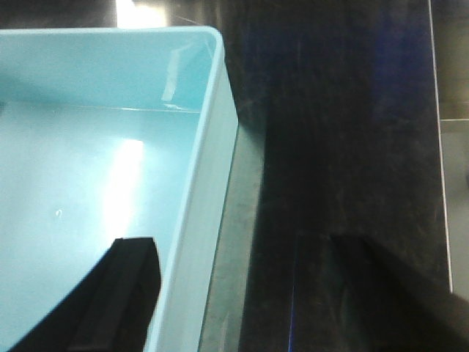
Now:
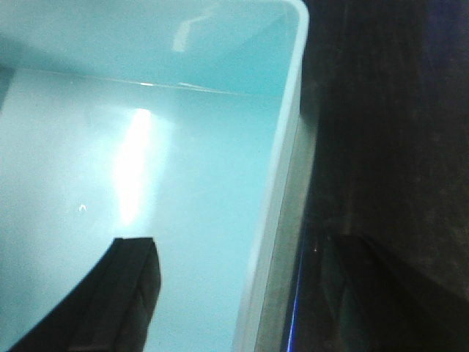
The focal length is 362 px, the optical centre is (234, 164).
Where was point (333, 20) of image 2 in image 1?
[262, 54]
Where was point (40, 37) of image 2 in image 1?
[30, 71]
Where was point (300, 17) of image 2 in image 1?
[216, 41]
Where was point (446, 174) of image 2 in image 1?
[350, 162]
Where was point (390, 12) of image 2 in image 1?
[305, 46]
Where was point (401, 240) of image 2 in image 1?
[319, 214]
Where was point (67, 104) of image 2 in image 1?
[50, 128]
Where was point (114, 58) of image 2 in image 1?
[89, 86]
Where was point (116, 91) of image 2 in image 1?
[91, 115]
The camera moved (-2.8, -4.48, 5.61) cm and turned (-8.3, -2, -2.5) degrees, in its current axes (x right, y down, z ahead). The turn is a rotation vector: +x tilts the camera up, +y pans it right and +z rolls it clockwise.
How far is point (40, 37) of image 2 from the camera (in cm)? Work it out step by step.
Match in image 1: (30, 71)
Lens distortion: small
Corrected for the turn = (30, 71) rotated by (8.3, 2, 2.5) degrees = (42, 6)
Disparity in y = 6 - 37 = -31 px
Pixels from centre = 6 - 164 = -158 px
Depth = (focal length * move down - pixels from centre * move ahead) / disparity = (362 * (-4.48) - (-158) * 5.61) / (-31) = (-1621.76 - (-886.38)) / (-31) = -735.38 / (-31) = 23.7 cm
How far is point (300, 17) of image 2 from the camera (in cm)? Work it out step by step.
Match in image 1: (216, 41)
Lens distortion: small
Corrected for the turn = (216, 41) rotated by (8.3, 2, 2.5) degrees = (235, -21)
Disparity in x = 235 - 300 = -65 px
Pixels from centre = 235 - 234 = 1 px
Depth = (focal length * move right - pixels from centre * move ahead) / disparity = (362 * (-2.8) - 1 * 5.61) / (-65) = (-1013.6 - 5.61) / (-65) = -1019.21 / (-65) = 15.7 cm
